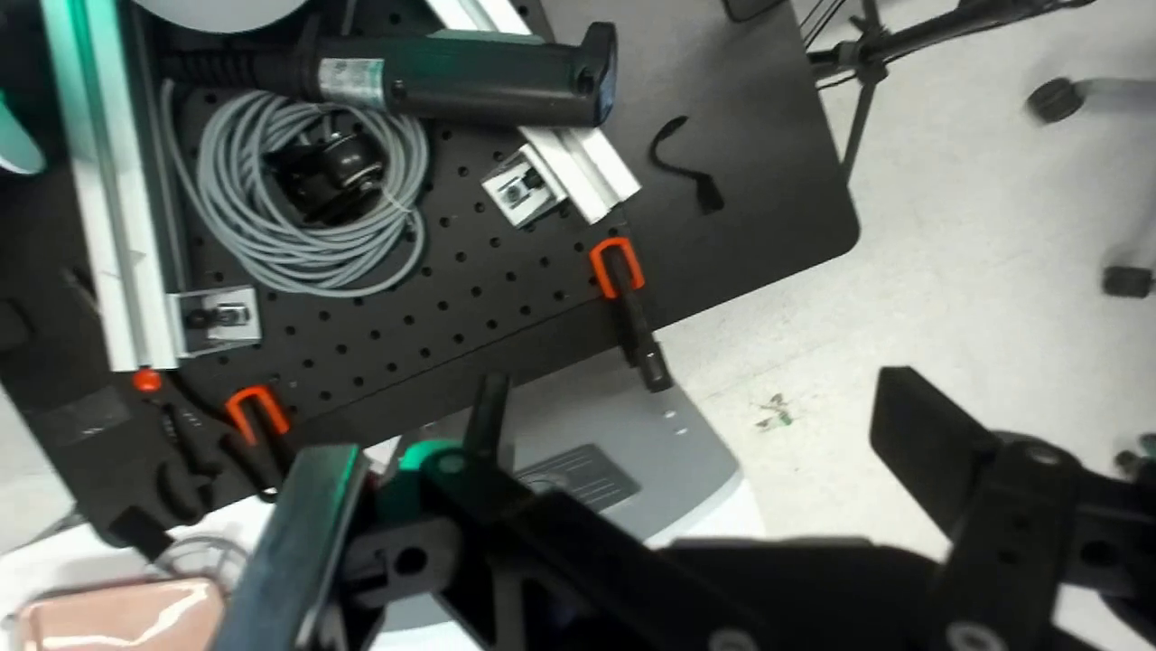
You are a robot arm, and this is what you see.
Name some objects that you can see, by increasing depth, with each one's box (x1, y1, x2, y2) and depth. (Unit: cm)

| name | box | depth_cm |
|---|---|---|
| black handheld scanner | [162, 23, 617, 127] | 35.5 |
| coiled gray cable | [161, 80, 430, 297] | 41.0 |
| metal bracket | [426, 0, 640, 223] | 41.1 |
| metal bracket | [481, 145, 567, 227] | 43.0 |
| metal bracket | [168, 287, 261, 358] | 43.0 |
| orange black clamp | [590, 237, 674, 392] | 43.8 |
| black perforated board | [180, 1, 626, 421] | 45.1 |
| black perforated board | [0, 0, 858, 529] | 45.2 |
| short black cable | [648, 116, 725, 215] | 45.7 |
| orange black clamp | [226, 385, 294, 480] | 45.8 |
| orange black clamp | [132, 368, 223, 525] | 47.9 |
| pink pouch | [16, 578, 224, 651] | 74.7 |
| black tripod | [808, 0, 1095, 175] | 80.2 |
| black caster wheel | [1027, 78, 1085, 124] | 111.9 |

